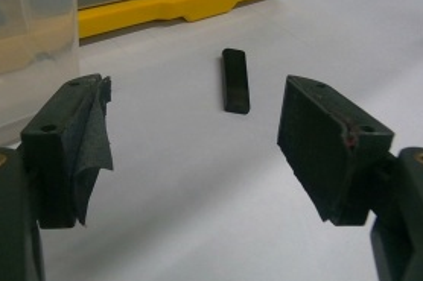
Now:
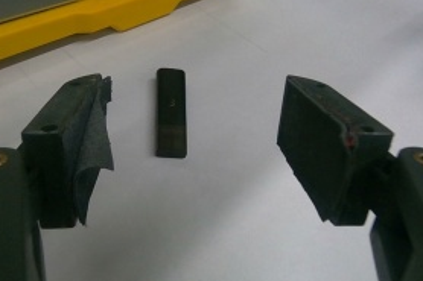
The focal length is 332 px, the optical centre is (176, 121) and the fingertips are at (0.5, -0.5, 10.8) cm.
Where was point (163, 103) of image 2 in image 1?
[229, 74]
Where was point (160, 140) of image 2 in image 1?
[228, 99]
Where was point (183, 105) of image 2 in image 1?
[245, 76]
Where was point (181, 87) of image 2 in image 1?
[243, 63]
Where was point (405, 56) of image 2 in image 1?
out of view
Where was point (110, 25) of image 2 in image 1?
[183, 15]
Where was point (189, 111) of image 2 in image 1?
[249, 83]
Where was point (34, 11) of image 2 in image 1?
out of view
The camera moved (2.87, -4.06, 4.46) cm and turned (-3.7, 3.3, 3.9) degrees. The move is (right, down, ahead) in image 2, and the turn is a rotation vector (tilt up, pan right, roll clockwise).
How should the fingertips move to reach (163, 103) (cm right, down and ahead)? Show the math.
Match in image 1: (229, 74)
Lens distortion: small
Without the rotation = (229, 74) rotated by (3.7, -3.3, -3.9) degrees = (206, 49)
Parallax in y = 49 - 103 = -54 px
Pixels from centre = 49 - 121 = -72 px
Depth = (focal length * move down - pixels from centre * move ahead) / parallax = (332 * (-4.06) - (-72) * 4.46) / (-54) = (-1347.92 - (-321.12)) / (-54) = -1026.8 / (-54) = 19.0 cm
Right of the camera = (x - centre x) * depth / focal length = (163 - 176) * 19.0 / 332 = -0.7 cm
Down from the camera = (y - centre y) * depth / focal length = (103 - 121) * 19.0 / 332 = -1.0 cm
Offset = (right, down, depth) - fingertips = (-0.7, -1.0, 19.0) - (0.5, -0.5, 10.8) = (-1.2, -0.5, 8.2) cm
Is that point where the fingertips would close? no
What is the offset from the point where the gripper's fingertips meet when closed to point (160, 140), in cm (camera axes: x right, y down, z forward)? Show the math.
Match in image 1: (228, 99)
Lens distortion: small
Without the rotation = (228, 99) rotated by (3.7, -3.3, -3.9) degrees = (207, 75)
Parallax in y = 75 - 140 = -65 px
Pixels from centre = 75 - 121 = -46 px
Depth = (focal length * move down - pixels from centre * move ahead) / parallax = (332 * (-4.06) - (-46) * 4.46) / (-65) = (-1347.92 - (-205.16)) / (-65) = -1142.76 / (-65) = 17.6 cm
Right of the camera = (x - centre x) * depth / focal length = (160 - 176) * 17.6 / 332 = -0.8 cm
Down from the camera = (y - centre y) * depth / focal length = (140 - 121) * 17.6 / 332 = 1.0 cm
Offset = (right, down, depth) - fingertips = (-0.8, 1.0, 17.6) - (0.5, -0.5, 10.8) = (-1.3, 1.5, 6.8) cm
Is that point where the fingertips would close? no
